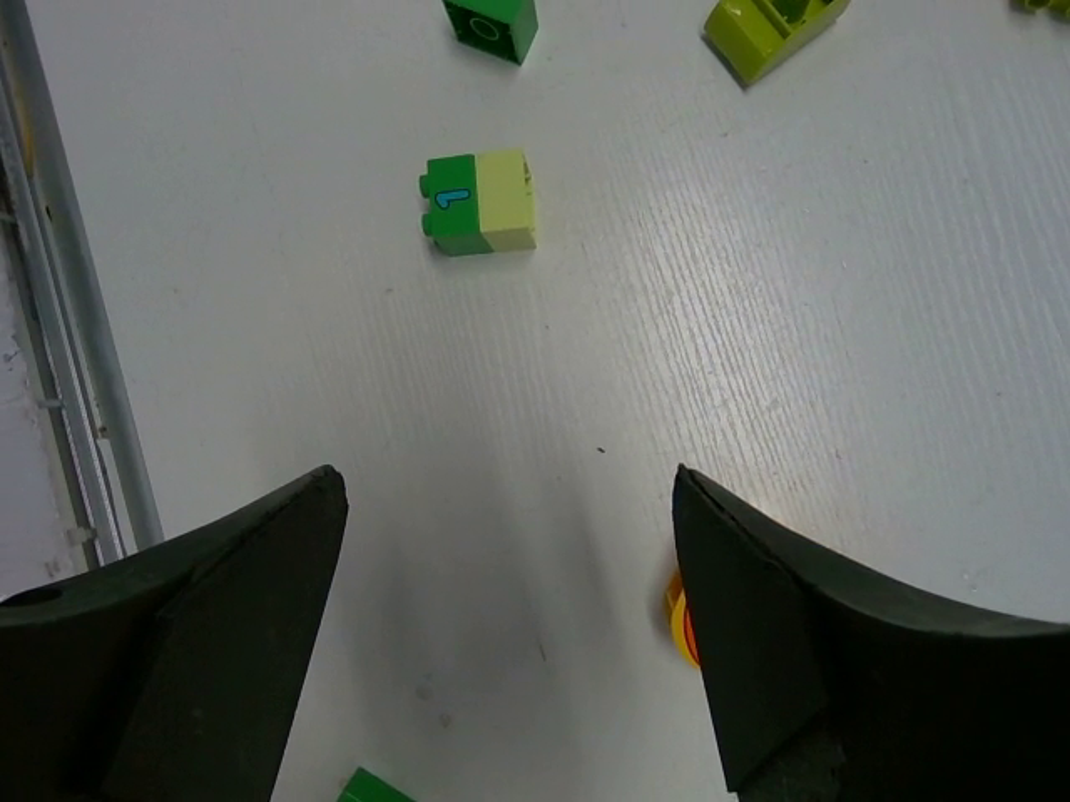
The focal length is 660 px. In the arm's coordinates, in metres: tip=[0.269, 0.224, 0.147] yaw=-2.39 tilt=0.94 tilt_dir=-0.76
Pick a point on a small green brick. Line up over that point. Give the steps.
Small green brick: pixel (499, 29)
Spot straight below the gripper: (546, 465)
Error right in the image ≈ -0.019 m
Error up in the image ≈ 0.177 m
Image right, in the arm's axes = (cos(yaw), sin(yaw)) = (cos(-2.39), sin(-2.39)) = (-0.731, -0.683)
Image up, in the arm's axes = (-sin(yaw), cos(yaw)) = (0.683, -0.731)
Move = error right × image right + error up × image up = -0.019 × (-0.731, -0.683) + 0.177 × (0.683, -0.731) = (0.135, -0.116) m
New position = tip + move = (0.269, 0.224) + (0.135, -0.116) = (0.404, 0.108) m
Distance to move = √(0.135² + (-0.116)²) = 0.178 m
Already lined up (within 0.02 m)? 0.178 ≥ 0.02, so no
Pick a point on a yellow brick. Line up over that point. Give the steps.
Yellow brick: pixel (504, 176)
Spot straight below the gripper: (546, 465)
Error right in the image ≈ -0.015 m
Error up in the image ≈ 0.113 m
Image right, in the arm's axes = (cos(yaw), sin(yaw)) = (cos(-2.39), sin(-2.39)) = (-0.731, -0.683)
Image up, in the arm's axes = (-sin(yaw), cos(yaw)) = (0.683, -0.731)
Move = error right × image right + error up × image up = -0.015 × (-0.731, -0.683) + 0.113 × (0.683, -0.731) = (0.088, -0.072) m
New position = tip + move = (0.269, 0.224) + (0.088, -0.072) = (0.357, 0.152) m
Distance to move = √(0.088² + (-0.072)²) = 0.114 m
Already lined up (within 0.02 m)? 0.114 ≥ 0.02, so no
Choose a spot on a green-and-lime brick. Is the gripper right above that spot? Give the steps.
Green-and-lime brick: pixel (480, 199)
Spot straight below the gripper: (546, 465)
Error right in the image ≈ -0.024 m
Error up in the image ≈ 0.103 m
Image right, in the arm's axes = (cos(yaw), sin(yaw)) = (cos(-2.39), sin(-2.39)) = (-0.731, -0.683)
Image up, in the arm's axes = (-sin(yaw), cos(yaw)) = (0.683, -0.731)
Move = error right × image right + error up × image up = -0.024 × (-0.731, -0.683) + 0.103 × (0.683, -0.731) = (0.088, -0.059) m
New position = tip + move = (0.269, 0.224) + (0.088, -0.059) = (0.357, 0.165) m
Distance to move = √(0.088² + (-0.059)²) = 0.106 m
Lined up (within 0.02 m)? 0.106 ≥ 0.02, so no
